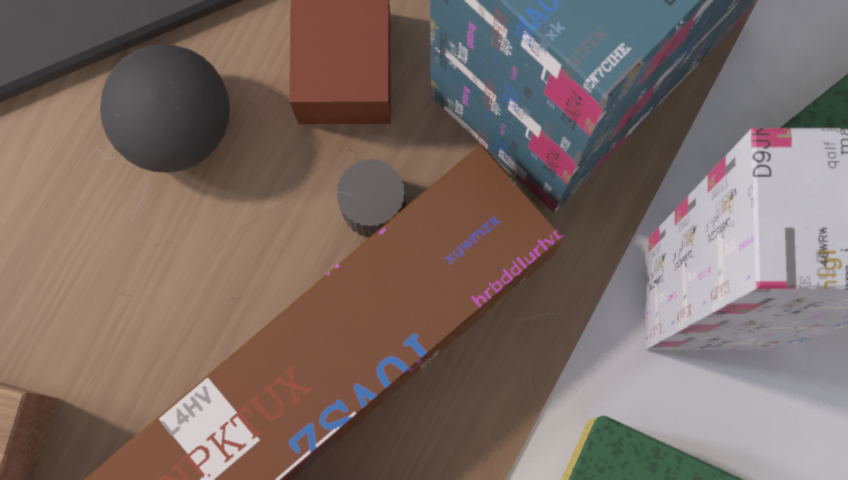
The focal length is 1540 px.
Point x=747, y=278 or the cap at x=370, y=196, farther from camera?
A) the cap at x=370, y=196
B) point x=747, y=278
A
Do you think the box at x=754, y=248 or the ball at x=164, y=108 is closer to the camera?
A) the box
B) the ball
A
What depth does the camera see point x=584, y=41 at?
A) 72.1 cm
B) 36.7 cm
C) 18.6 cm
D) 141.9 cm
B
